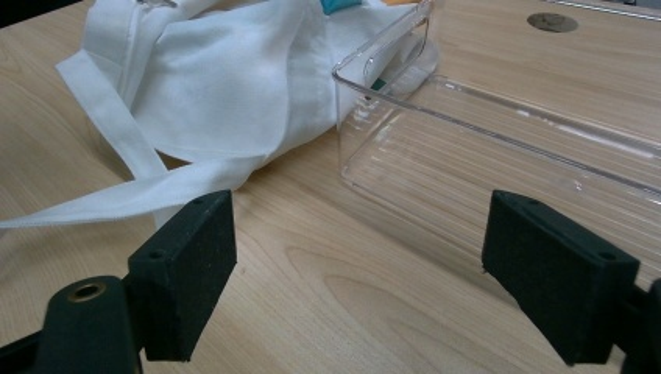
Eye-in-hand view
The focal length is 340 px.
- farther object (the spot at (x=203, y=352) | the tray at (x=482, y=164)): The tray at (x=482, y=164)
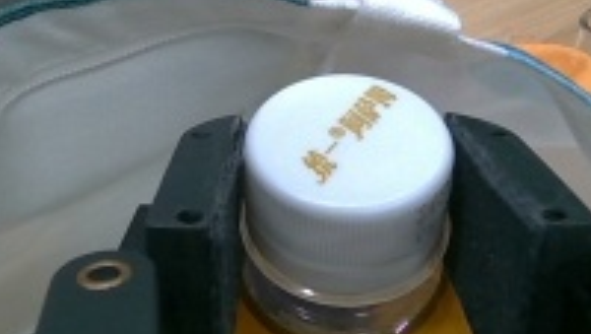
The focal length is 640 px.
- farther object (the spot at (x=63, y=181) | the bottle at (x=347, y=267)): The spot at (x=63, y=181)
